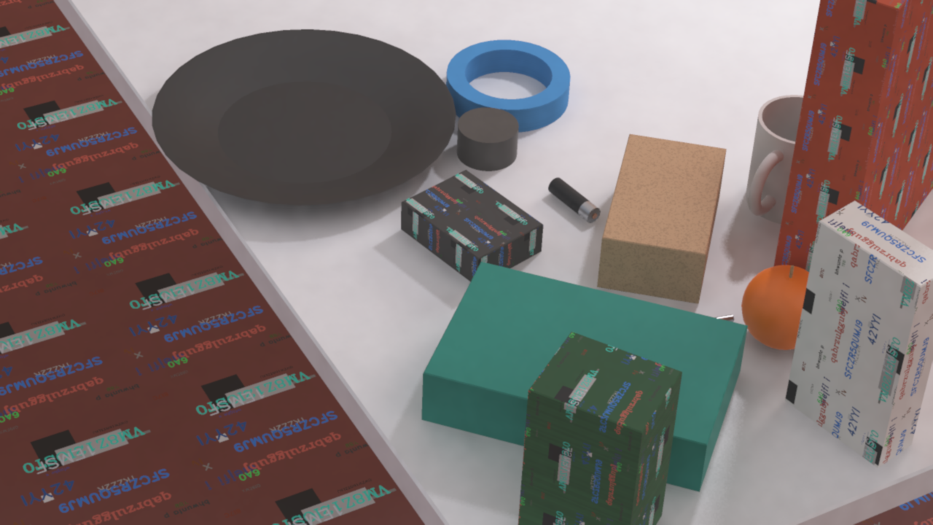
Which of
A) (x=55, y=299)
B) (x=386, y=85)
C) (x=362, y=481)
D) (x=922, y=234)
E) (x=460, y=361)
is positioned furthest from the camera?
(x=55, y=299)

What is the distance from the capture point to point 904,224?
1.62m

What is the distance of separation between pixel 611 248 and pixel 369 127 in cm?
27.9

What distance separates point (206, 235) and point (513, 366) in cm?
129.6

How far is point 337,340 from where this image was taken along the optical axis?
4.907 feet

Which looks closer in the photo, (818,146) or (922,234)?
(818,146)

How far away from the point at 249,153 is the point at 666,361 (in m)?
0.43

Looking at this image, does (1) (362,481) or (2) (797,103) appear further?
(1) (362,481)

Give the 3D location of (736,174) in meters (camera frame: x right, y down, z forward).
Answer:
(0.226, -0.073, 1.673)

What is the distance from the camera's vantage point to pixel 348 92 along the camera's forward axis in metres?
1.74

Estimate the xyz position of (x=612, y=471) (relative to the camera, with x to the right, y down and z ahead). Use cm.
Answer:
(9.3, 13.3, 127.0)

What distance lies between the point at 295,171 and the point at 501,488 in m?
0.39

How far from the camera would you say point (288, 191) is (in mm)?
1616

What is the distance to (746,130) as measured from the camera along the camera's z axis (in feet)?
5.65

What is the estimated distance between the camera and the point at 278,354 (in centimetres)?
247.3

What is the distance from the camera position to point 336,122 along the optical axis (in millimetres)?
1703

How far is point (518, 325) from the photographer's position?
1445mm
